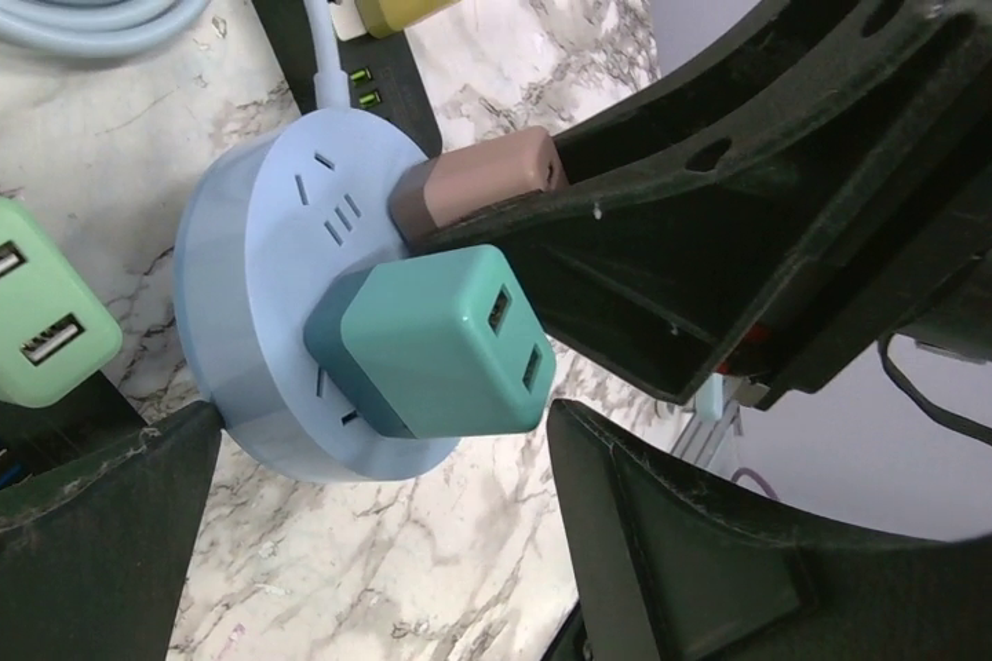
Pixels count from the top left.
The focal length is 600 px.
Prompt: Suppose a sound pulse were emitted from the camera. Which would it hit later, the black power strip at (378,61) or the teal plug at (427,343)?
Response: the black power strip

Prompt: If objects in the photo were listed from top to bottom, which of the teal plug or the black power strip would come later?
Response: the teal plug

